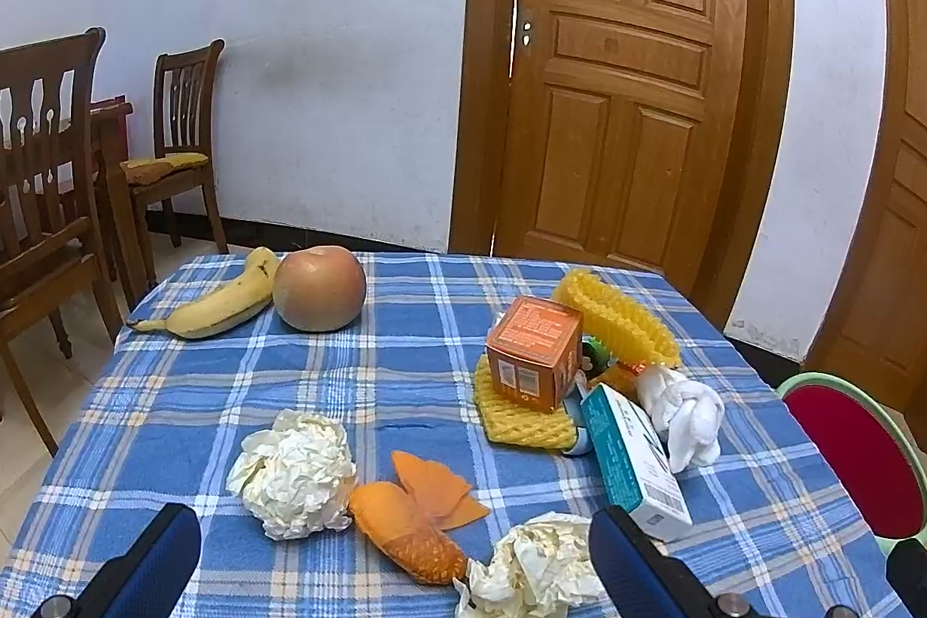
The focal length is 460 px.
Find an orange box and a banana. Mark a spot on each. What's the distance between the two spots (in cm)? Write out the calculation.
Orange box: pixel (535, 340), depth ≈ 25.3 cm
Banana: pixel (234, 302), depth ≈ 34.2 cm
Gap in the image plane ≈ 20.8 cm
Depth gap = 34.2 − 25.3 = 8.9 cm
Straight-line distance = √(gap in the image plane² + depth gap²) = √(20.8² + 8.9²) = 22.6 cm
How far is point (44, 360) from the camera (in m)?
1.238
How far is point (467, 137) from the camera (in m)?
1.291
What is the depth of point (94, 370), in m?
1.213
